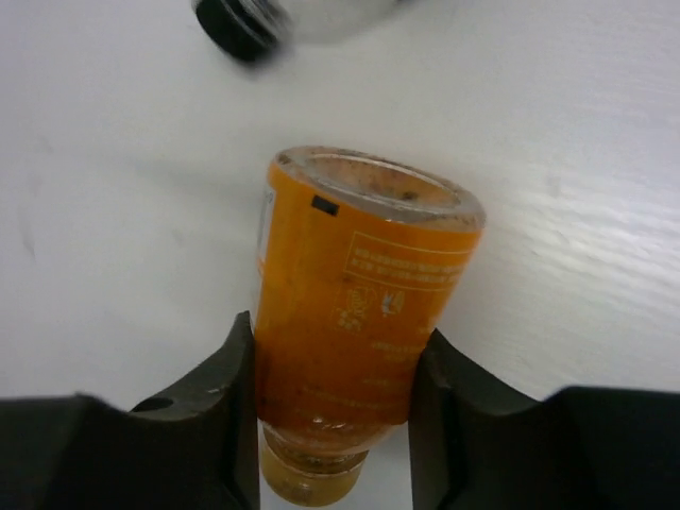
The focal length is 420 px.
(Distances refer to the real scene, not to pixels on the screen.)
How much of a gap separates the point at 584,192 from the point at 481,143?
4.0cm

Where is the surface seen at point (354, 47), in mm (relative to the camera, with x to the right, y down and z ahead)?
(4, -84, 166)

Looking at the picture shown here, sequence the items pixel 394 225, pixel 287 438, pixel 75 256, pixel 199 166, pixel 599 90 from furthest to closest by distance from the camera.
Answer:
pixel 75 256
pixel 199 166
pixel 599 90
pixel 287 438
pixel 394 225

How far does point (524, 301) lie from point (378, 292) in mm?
78

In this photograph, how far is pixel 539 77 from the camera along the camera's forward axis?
0.148 m

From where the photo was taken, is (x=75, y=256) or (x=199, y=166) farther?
(x=75, y=256)

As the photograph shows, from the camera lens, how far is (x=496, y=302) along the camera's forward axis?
15.6 cm

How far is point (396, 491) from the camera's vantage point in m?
0.172

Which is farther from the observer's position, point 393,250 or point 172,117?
point 172,117

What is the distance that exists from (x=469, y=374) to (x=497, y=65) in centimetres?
11.8

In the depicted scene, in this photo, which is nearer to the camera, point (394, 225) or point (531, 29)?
point (394, 225)

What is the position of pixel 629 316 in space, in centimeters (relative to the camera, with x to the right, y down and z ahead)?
(9.9, 2.0, 14.4)

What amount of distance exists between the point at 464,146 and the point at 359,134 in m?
0.041

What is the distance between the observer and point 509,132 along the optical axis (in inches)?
5.98

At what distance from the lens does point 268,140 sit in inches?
7.03

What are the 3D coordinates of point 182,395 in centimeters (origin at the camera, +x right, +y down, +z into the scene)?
(-3.1, 2.6, 7.8)

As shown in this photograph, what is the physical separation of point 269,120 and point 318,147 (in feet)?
0.120

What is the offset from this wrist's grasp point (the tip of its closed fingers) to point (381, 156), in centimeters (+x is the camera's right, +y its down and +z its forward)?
(1.7, -6.3, 1.7)

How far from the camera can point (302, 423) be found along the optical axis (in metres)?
0.114

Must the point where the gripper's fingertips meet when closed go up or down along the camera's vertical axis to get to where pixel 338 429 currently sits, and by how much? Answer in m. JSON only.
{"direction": "down", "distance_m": 0.024}

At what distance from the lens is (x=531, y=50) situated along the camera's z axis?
0.148 meters

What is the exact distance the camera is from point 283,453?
12.9cm

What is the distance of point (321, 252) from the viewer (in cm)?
10.0

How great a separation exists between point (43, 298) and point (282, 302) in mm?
184

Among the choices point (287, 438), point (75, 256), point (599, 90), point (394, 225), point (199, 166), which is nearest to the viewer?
point (394, 225)

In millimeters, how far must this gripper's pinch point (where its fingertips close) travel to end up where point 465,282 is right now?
51

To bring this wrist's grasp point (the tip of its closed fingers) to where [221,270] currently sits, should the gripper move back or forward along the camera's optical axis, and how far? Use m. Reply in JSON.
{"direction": "forward", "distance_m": 0.040}
